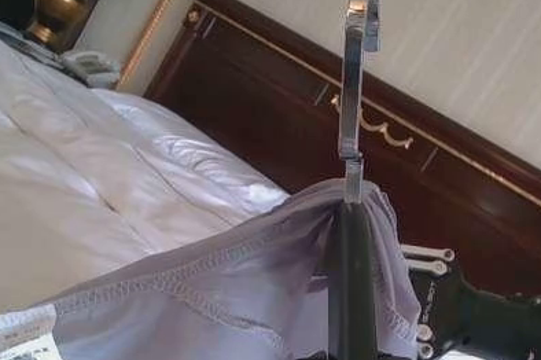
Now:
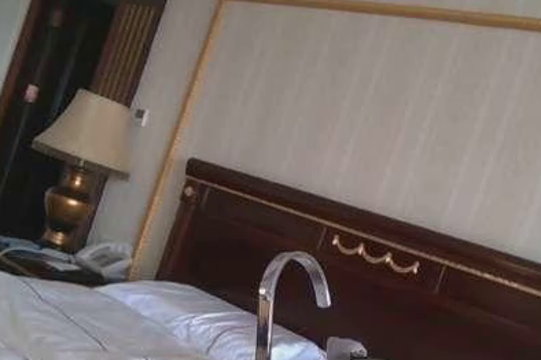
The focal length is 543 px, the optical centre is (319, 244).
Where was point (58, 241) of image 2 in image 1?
[44, 37]
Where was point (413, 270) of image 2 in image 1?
[406, 144]
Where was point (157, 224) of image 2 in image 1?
[152, 46]
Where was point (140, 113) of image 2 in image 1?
out of view
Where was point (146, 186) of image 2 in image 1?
[147, 2]
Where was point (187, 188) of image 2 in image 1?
[192, 13]
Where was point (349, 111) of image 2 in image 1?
out of view
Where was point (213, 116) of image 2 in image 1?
out of view
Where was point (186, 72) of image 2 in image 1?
out of view
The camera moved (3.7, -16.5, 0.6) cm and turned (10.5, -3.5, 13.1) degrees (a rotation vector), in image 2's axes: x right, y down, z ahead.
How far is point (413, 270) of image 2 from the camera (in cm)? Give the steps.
Match in image 1: (406, 144)
Lens distortion: small
With the camera's turn undone = (406, 144) rotated by (-10.5, 3.5, -13.1) degrees = (425, 223)
Disparity in y = 223 - 270 = -47 px
Pixels from centre = 223 - 244 = -21 px
Depth = (focal length * move down - pixels from centre * move ahead) / disparity = (543 * (-16.5) - (-21) * 0.6) / (-47) = (-8959.5 - (-12.6)) / (-47) = -8946.9 / (-47) = 190.4 cm
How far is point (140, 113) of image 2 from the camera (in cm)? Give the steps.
Match in image 1: out of view, so can't triangulate
Depth ≈ 271.6 cm
